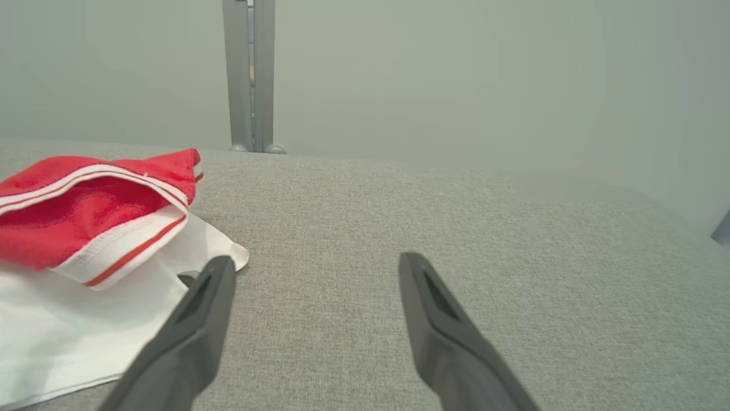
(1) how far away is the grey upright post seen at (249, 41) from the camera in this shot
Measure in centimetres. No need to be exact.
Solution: Around 64 cm.
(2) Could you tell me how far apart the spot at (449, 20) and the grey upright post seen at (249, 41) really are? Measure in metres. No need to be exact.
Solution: My estimate is 0.30 m.
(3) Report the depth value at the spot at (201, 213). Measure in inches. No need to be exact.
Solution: Its depth is about 11 in.
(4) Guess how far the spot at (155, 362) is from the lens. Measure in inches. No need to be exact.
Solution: I'd say 3 in.
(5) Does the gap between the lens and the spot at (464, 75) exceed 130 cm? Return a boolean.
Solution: false
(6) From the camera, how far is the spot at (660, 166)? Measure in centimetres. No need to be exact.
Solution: About 86 cm.
